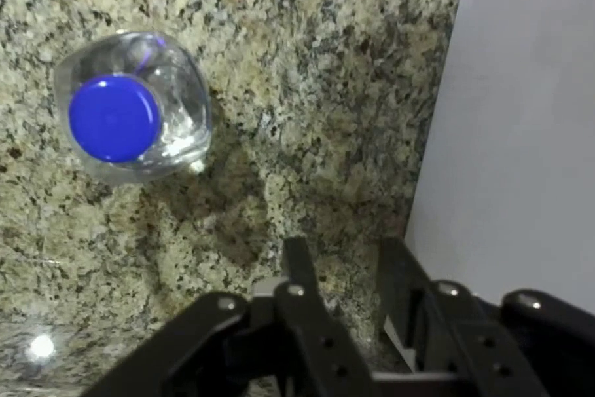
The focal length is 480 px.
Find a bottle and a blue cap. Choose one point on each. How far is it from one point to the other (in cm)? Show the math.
Bottle: pixel (131, 89), depth ~ 16.2 cm
Blue cap: pixel (114, 109), depth ~ 16.3 cm
Gap across the image ~ 0.9 cm
Depth gap = 16.3 - 16.2 = 0.1 cm
Distance = sqrt(gap across the image**2 + depth gap**2) = sqrt(0.9**2 + 0.1**2) = 0.9 cm
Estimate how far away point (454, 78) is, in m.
0.330
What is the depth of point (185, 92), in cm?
20.1
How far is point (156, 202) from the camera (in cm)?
35.3
